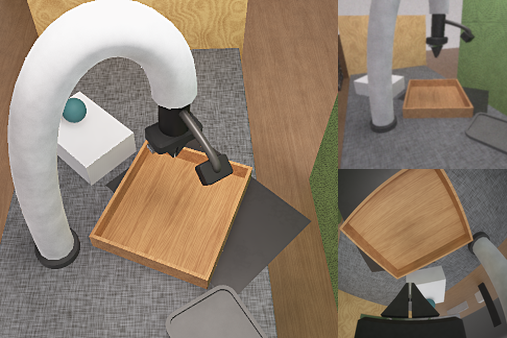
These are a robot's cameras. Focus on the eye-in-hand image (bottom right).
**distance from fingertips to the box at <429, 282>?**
222 millimeters.

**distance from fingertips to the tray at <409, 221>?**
185 millimeters.

